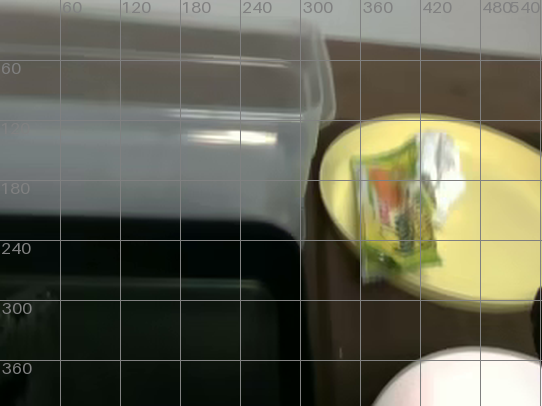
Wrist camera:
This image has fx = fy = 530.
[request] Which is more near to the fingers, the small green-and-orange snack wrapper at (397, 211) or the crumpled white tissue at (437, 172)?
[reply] The small green-and-orange snack wrapper.
